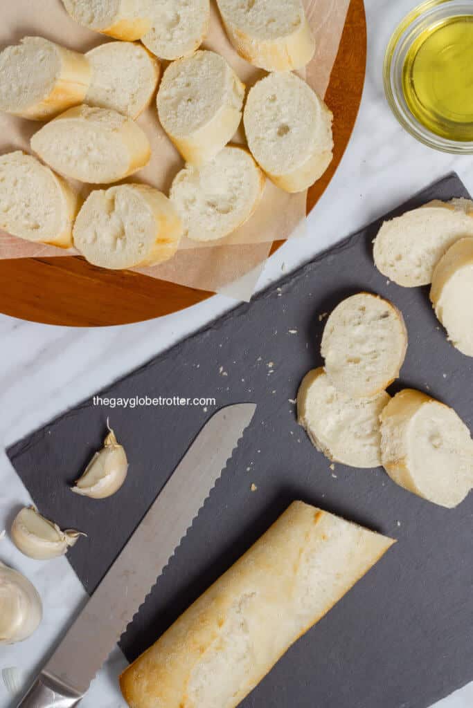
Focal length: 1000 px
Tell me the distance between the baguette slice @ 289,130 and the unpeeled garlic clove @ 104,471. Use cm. The distance is about 22.8 cm.
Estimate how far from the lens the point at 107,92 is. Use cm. The point at 107,92 sits about 55.9 cm away.
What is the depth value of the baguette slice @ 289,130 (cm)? Somewhere near 55.1 cm.
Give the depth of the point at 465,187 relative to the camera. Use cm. It's roughly 58.9 cm from the lens.
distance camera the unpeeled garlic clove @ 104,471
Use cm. Somewhere near 60.0 cm.
